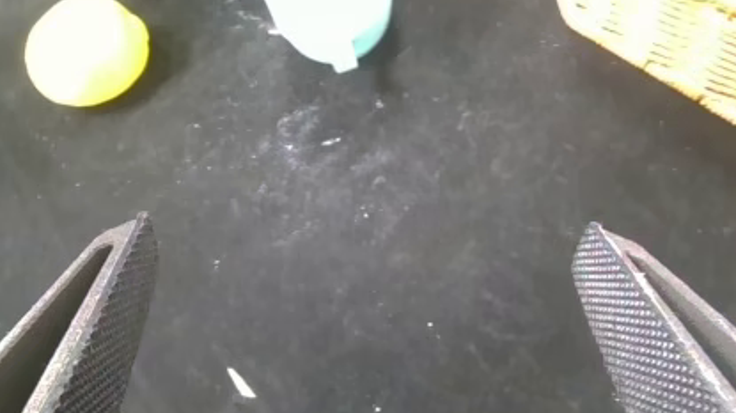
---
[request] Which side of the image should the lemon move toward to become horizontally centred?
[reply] right
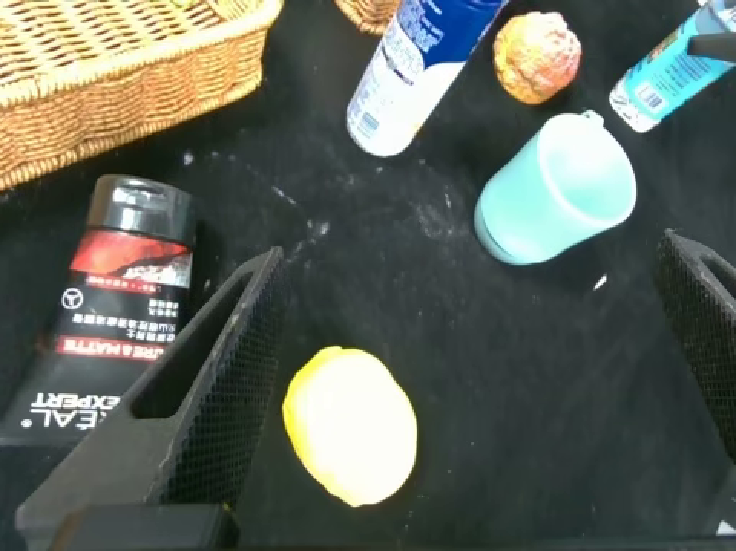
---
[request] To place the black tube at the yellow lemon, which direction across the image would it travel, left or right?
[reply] right
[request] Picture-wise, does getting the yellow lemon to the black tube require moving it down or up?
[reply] up
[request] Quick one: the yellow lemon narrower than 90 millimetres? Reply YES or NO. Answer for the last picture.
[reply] YES
